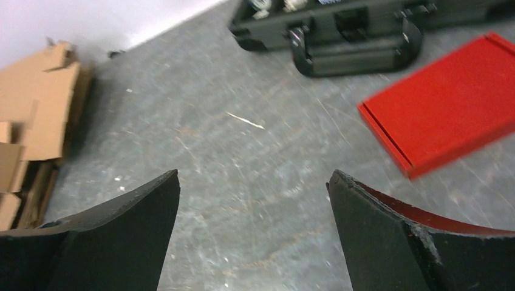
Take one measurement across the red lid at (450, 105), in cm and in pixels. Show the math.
True size ≈ 8.5 cm
Opposite edges: (429, 65), (475, 150)
Size in the image = √((475 - 429)² + (150 - 65)²) = 97 px
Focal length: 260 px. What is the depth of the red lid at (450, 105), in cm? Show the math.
Distance = focal length · true size / size in the image = 260 · 8.5 / 97 = 22.8 cm
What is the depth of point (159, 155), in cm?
39.5
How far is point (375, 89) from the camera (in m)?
0.285
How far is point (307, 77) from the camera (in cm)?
33.4
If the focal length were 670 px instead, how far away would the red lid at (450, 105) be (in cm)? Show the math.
Distance = focal length · true size / size in the image = 670 · 8.5 / 97 = 58.7 cm
